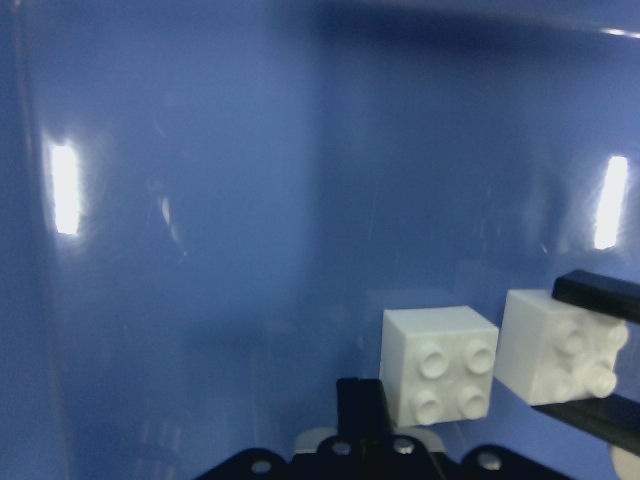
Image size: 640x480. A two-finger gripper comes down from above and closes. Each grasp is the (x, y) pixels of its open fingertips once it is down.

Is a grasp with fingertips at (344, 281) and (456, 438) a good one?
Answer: Yes

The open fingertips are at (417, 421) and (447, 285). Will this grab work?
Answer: Yes

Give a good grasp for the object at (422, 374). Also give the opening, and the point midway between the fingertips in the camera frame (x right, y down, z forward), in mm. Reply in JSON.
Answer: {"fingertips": [[393, 426], [463, 281]], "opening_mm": 57, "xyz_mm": [36, 39, 160]}

